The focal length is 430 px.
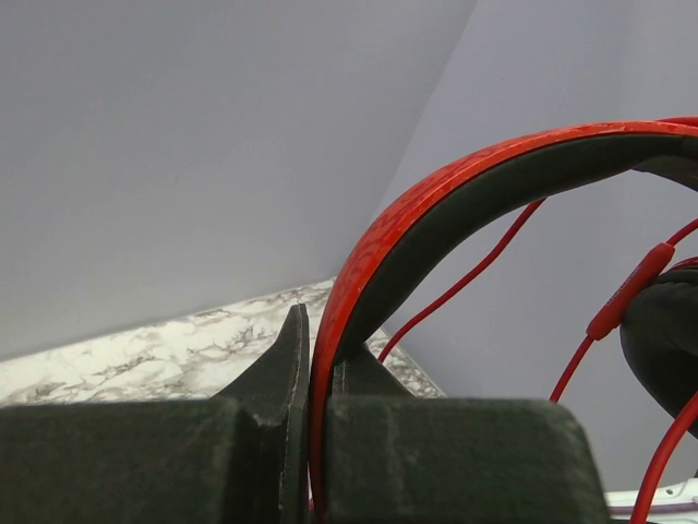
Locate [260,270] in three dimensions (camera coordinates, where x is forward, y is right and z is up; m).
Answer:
(0.960, -0.206, -0.007)

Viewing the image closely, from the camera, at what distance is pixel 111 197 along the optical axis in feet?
2.042

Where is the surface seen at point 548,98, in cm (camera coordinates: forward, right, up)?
(77.5, 35.9, 30.8)

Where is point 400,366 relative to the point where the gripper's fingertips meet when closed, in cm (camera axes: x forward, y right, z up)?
(87.1, 12.3, -21.7)

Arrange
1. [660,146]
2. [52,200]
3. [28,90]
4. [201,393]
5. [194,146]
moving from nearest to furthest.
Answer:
[660,146]
[28,90]
[52,200]
[194,146]
[201,393]

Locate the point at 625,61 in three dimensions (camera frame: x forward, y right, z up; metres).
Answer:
(0.681, 0.441, 0.331)

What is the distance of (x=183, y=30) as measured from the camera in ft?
1.764

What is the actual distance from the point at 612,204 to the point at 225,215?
27.02 inches

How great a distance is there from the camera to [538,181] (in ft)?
0.338

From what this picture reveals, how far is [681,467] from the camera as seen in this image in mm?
659

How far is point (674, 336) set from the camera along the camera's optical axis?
131 mm

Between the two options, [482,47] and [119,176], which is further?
[482,47]

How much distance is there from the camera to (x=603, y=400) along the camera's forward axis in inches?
31.19

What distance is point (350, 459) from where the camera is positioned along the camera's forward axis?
0.034 m

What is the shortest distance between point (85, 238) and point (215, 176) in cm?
21.8

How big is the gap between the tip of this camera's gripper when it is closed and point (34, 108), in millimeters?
538

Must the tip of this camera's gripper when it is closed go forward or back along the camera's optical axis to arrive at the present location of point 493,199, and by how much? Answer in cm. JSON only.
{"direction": "back", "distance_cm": 4.8}

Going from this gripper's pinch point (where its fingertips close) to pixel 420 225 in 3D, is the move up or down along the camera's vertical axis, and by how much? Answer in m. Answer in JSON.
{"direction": "up", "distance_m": 0.028}

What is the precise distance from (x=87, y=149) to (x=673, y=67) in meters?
0.852

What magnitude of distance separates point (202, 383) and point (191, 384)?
1.9cm

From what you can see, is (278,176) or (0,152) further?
(278,176)

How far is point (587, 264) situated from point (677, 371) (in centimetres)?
72.2

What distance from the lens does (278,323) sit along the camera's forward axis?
0.975 metres

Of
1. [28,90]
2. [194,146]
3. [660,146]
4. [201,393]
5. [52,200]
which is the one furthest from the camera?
[201,393]

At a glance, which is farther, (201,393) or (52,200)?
(201,393)

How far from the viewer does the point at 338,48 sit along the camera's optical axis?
703mm

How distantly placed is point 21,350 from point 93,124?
0.414 m
